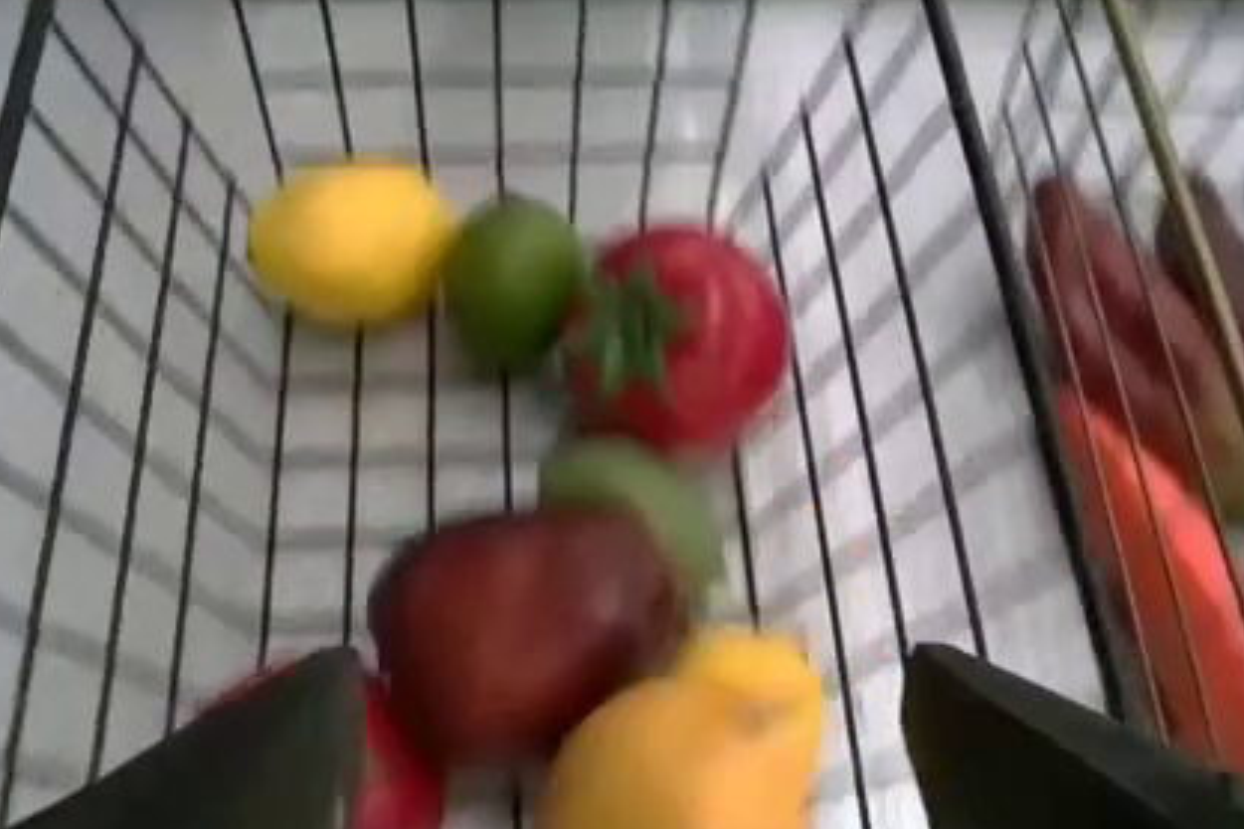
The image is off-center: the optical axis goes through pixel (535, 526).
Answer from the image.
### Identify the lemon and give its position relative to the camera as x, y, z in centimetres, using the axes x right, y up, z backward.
-5.9, 9.1, -30.3

